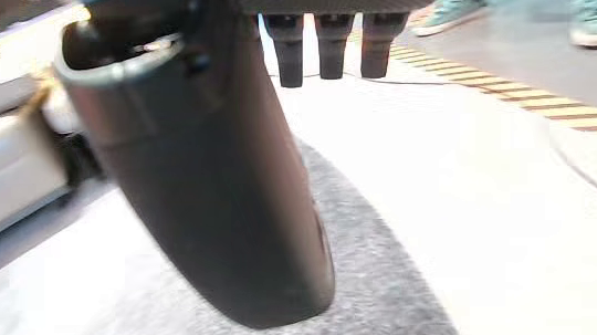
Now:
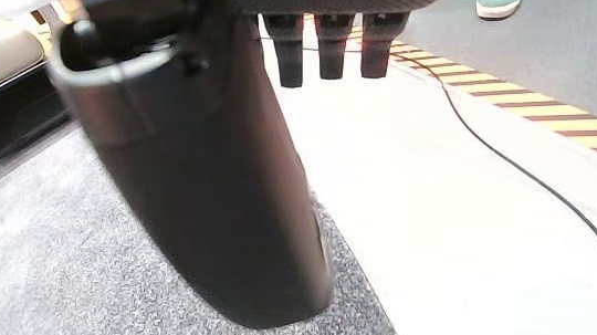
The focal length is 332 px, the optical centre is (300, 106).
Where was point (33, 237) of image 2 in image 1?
[123, 253]
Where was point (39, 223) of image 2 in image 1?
[128, 241]
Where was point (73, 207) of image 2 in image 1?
hidden
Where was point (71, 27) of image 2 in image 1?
on the gripper
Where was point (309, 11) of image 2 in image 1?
on the gripper
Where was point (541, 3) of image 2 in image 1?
out of view
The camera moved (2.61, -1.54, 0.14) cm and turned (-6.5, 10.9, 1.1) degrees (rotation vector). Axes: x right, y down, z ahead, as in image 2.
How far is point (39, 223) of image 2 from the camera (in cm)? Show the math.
In image 1: (128, 241)
Lens distortion: small
Without the rotation = (128, 241) rotated by (6.5, -10.9, -1.1) degrees = (51, 217)
Disparity in x = 51 - 39 = 12 px
Pixels from centre = 51 - 300 = -249 px
Depth = (focal length * move right - pixels from centre * move ahead) / disparity = (332 * 2.61 - (-249) * 0.14) / 12 = (866.52 - (-34.86)) / 12 = 901.38 / 12 = 75.1 cm
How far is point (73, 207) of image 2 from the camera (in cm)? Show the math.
In image 1: hidden, so can't triangulate
Depth ~ 75.4 cm
